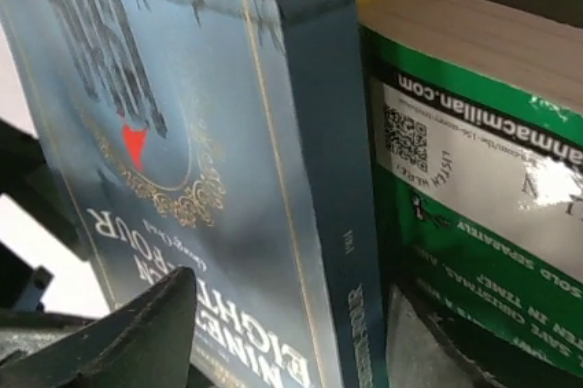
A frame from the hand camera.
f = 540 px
Is it a move to the right to line the TCP up with the green book at (558, 159)? Answer: Yes
Is the dark blue book at (179, 11) positioned less than 1.7 inches from the arm's fingertips? Answer: No
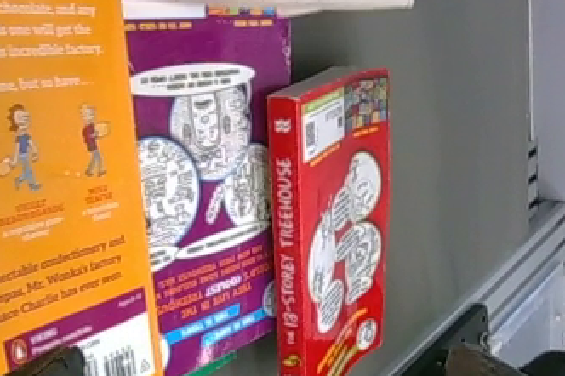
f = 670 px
Is it a move to the right to line the TCP up with the red book at (331, 118)? Answer: Yes
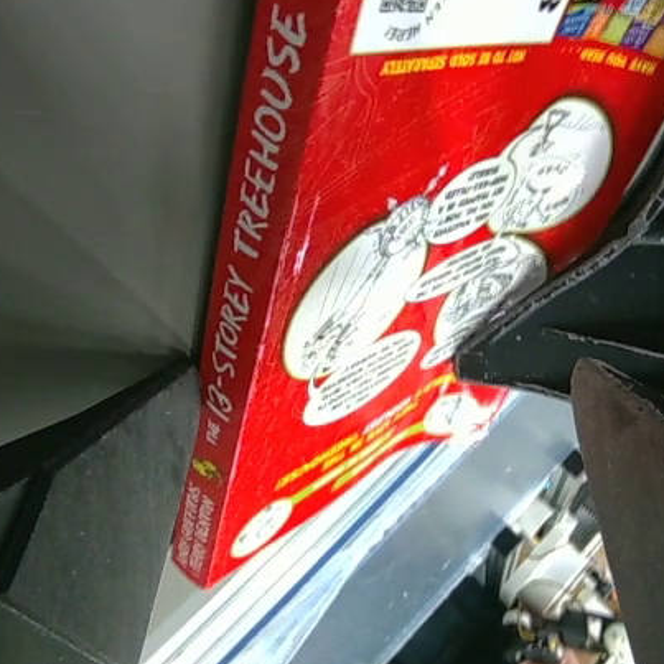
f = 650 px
Is it a move to the right to line the TCP up with the red book? Answer: Yes
